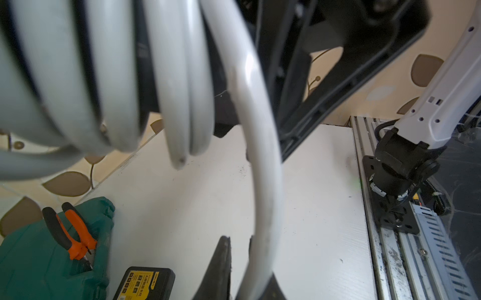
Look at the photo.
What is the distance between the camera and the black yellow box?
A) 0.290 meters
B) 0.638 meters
A)
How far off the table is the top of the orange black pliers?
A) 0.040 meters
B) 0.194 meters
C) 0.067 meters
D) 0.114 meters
D)
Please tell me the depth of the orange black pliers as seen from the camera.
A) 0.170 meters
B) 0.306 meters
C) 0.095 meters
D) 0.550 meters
B)
